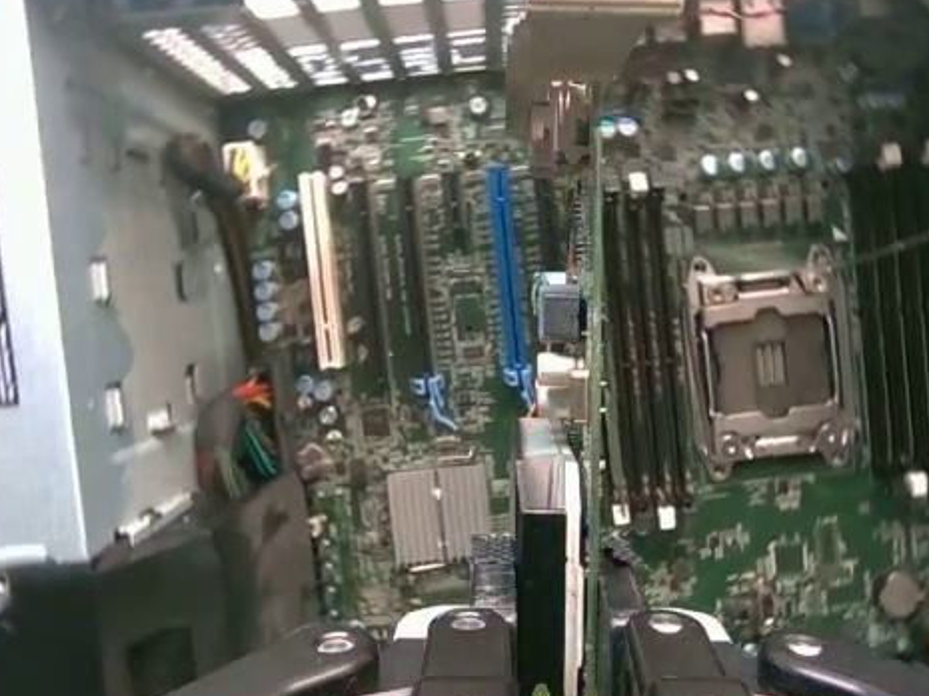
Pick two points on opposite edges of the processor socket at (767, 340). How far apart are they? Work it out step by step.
Actual size ≈ 8.4 cm
Edges: (761, 273), (778, 457)
Size in the image = √((778 − 761)² + (457 − 273)²) = 185 px
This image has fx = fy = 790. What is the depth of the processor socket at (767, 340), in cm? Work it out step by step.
Depth = focal length × actual size ÷ size in the image = 790 × 8.4 ÷ 185 = 35.9 cm
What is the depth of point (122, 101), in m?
0.26
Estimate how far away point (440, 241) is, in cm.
35.7
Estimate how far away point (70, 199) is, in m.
0.23
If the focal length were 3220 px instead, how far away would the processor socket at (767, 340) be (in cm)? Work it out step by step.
Depth = focal length × actual size ÷ size in the image = 3220 × 8.4 ÷ 185 = 146.2 cm
